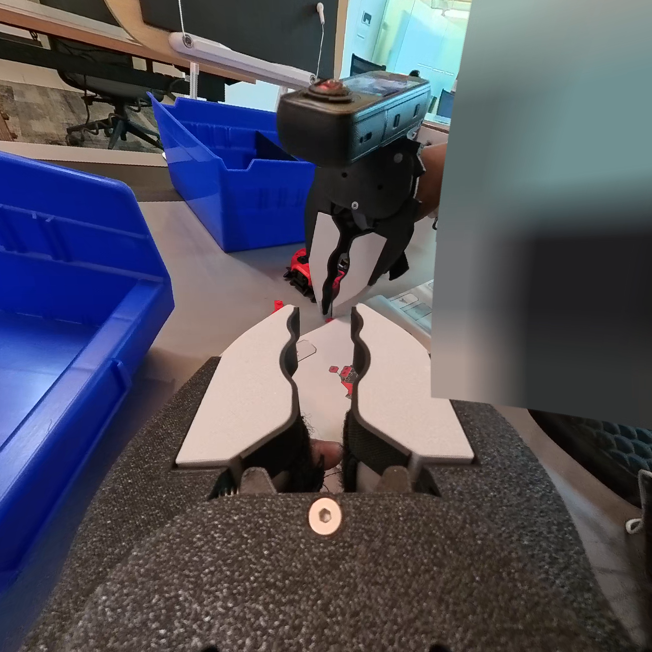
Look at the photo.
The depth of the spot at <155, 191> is 38 cm.
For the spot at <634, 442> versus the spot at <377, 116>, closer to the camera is the spot at <377, 116>.
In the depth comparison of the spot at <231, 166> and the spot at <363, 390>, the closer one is the spot at <363, 390>.
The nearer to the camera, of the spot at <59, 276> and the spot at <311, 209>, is the spot at <59, 276>.
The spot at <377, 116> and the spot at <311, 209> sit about 10 cm from each other.
